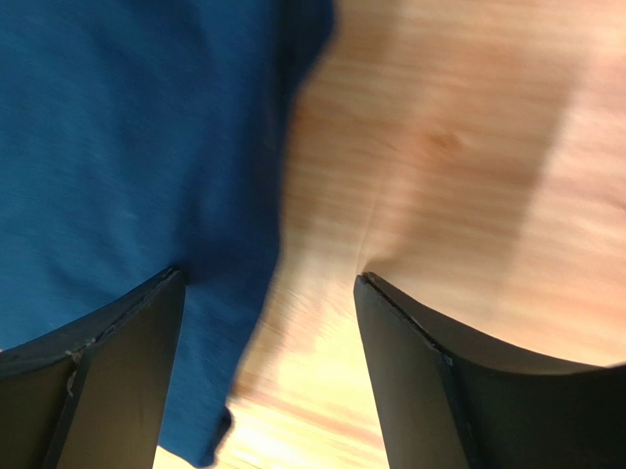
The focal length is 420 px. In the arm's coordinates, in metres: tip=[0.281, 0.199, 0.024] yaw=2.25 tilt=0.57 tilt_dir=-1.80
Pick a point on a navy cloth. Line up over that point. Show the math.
Navy cloth: pixel (74, 119)
Where the gripper would land: (278, 269)
Offset right in the picture ~ -0.074 m
Offset up in the picture ~ 0.053 m
Picture right, in the arm's axes = (cos(yaw), sin(yaw)) = (cos(2.25), sin(2.25)) = (-0.628, 0.778)
Picture up, in the arm's axes = (-sin(yaw), cos(yaw)) = (-0.778, -0.628)
Move = offset right * picture right + offset up * picture up = -0.074 * (-0.628, 0.778) + 0.053 * (-0.778, -0.628) = (0.005, -0.091) m
Goal = tip + move = (0.281, 0.199) + (0.005, -0.091) = (0.286, 0.108) m
Length of the move = sqrt(0.005**2 + (-0.091)**2) = 0.091 m
Lined up already (within 0.02 m)? 0.091 >= 0.02, so no
